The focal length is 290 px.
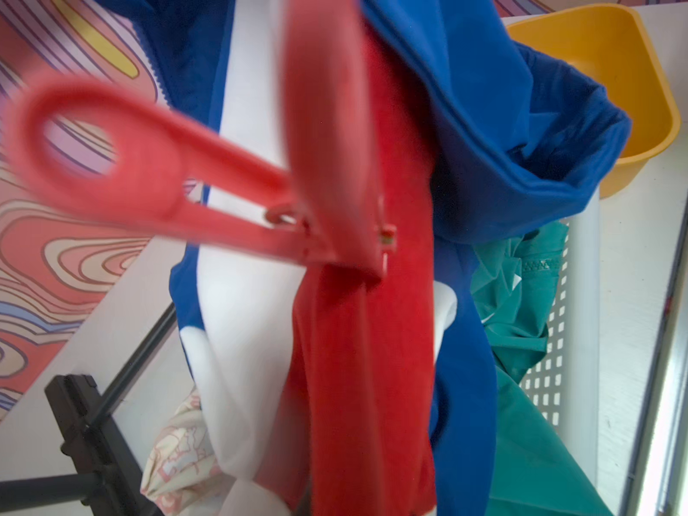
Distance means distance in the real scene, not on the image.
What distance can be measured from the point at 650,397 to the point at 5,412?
0.866m

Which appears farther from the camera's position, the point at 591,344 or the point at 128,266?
the point at 128,266

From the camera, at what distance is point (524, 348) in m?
0.196

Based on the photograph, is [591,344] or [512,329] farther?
[512,329]

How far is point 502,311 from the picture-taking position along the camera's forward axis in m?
0.204

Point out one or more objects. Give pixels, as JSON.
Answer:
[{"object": "red clothespin", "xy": [209, 179]}]

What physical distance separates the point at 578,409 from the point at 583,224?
11.2 cm

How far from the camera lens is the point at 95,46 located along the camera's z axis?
0.459m

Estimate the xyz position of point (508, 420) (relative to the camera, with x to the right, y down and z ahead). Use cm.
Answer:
(8.8, 8.2, 15.5)

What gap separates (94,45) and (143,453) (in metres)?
0.565

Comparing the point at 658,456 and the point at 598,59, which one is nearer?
the point at 658,456

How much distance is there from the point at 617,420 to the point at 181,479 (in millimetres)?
320

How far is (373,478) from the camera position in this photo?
0.063 m

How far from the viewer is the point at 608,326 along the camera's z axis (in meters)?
0.250

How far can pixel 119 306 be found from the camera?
1.636 ft

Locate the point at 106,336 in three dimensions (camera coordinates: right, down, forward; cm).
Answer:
(-38.5, 11.9, 47.5)

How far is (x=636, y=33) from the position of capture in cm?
30.4

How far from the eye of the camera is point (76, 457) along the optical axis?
0.335m
